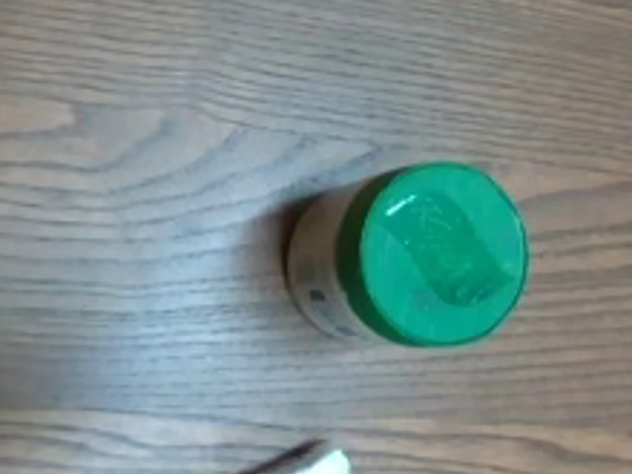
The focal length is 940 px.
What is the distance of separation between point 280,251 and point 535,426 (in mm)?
146

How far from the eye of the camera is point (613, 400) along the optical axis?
447 millimetres

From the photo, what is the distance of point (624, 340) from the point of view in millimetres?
451

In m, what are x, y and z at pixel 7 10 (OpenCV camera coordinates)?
(-0.122, -0.089, 0.370)

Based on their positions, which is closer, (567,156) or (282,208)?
(282,208)

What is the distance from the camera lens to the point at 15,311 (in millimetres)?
361

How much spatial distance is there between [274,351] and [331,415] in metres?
0.038

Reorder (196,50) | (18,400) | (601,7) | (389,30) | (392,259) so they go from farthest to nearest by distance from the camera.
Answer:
(601,7) > (389,30) > (196,50) > (18,400) > (392,259)

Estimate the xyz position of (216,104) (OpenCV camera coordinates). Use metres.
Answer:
(-0.042, -0.055, 0.394)

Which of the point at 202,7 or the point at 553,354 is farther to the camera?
the point at 553,354

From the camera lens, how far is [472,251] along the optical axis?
13.04 inches

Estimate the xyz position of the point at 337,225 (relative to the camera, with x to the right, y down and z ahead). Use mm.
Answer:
(7, -4, 336)

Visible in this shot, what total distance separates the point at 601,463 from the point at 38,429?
0.853 feet

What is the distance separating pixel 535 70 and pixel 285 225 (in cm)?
14.3

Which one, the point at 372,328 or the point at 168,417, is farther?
the point at 168,417

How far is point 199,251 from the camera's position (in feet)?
1.270

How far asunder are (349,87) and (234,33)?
55mm

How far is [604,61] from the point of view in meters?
0.457

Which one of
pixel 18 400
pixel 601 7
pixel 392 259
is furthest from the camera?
pixel 601 7

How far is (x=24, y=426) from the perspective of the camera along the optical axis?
35.9 centimetres

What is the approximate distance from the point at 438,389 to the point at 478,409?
0.073ft

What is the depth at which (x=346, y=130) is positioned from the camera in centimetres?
41.2

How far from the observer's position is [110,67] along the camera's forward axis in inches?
15.00
